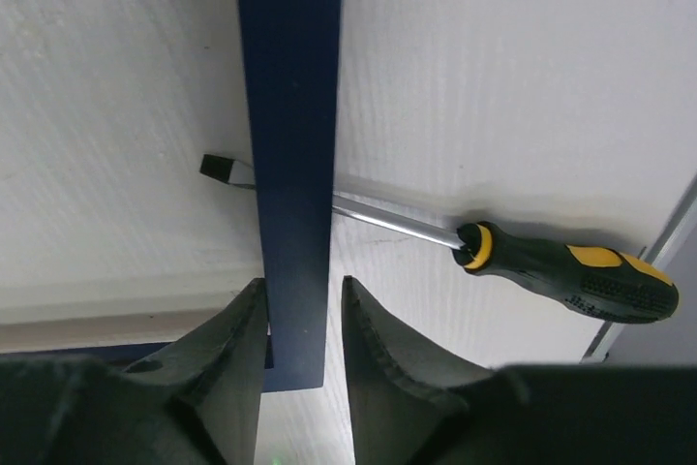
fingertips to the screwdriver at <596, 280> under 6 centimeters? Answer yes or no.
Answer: No.
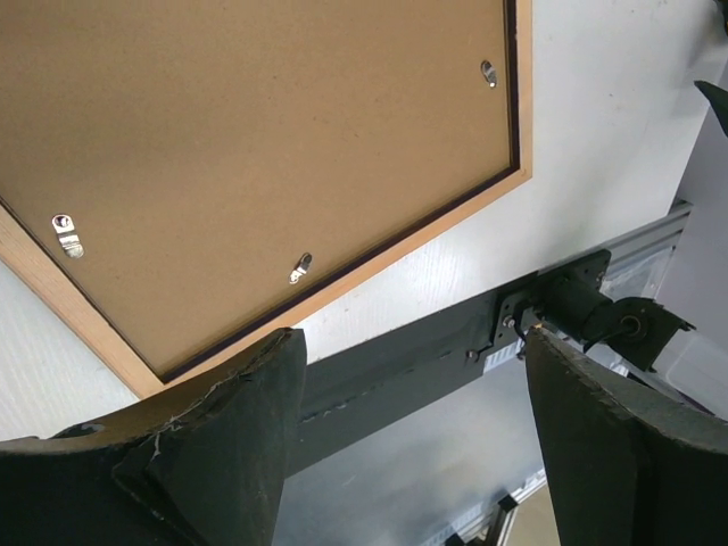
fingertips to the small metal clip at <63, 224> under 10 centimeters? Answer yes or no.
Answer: No.
